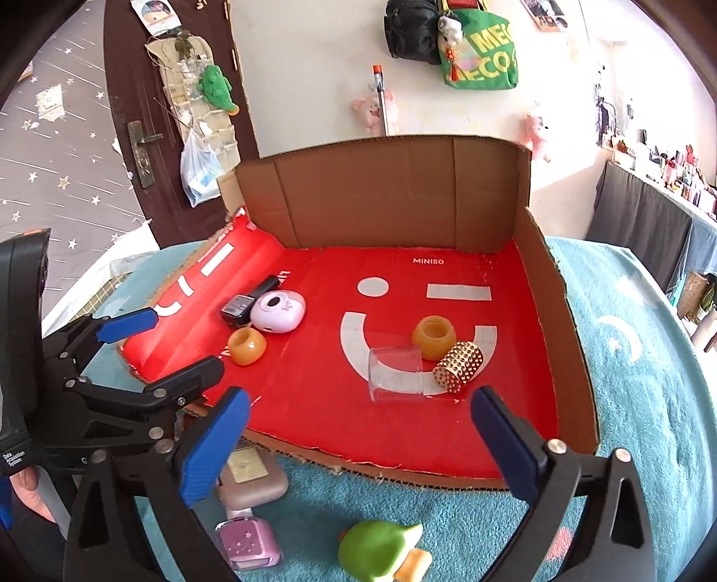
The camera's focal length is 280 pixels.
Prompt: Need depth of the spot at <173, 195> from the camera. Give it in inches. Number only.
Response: 31

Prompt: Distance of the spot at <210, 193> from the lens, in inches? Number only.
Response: 34

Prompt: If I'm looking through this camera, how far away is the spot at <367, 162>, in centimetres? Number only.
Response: 27

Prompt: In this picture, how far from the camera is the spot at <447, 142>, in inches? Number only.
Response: 9

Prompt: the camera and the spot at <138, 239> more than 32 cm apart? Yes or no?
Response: Yes

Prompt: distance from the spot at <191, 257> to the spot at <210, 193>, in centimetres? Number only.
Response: 81

